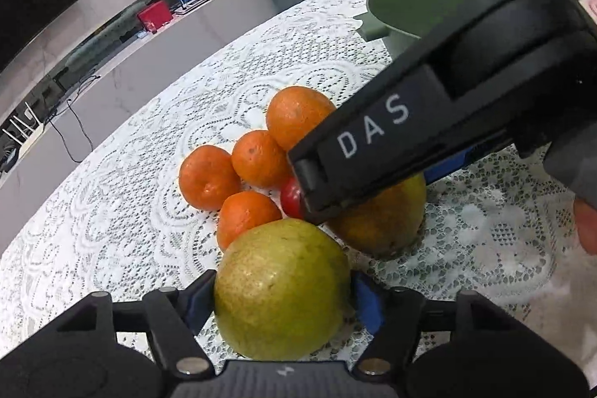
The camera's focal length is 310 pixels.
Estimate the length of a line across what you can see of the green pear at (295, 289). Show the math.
Actual size ≈ 6.0 cm
Opposite edges: (213, 289), (350, 289)
Size in pixels = 350 - 213 = 137 px
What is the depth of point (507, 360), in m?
0.05
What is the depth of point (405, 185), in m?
0.14
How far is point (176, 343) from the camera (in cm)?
6.9
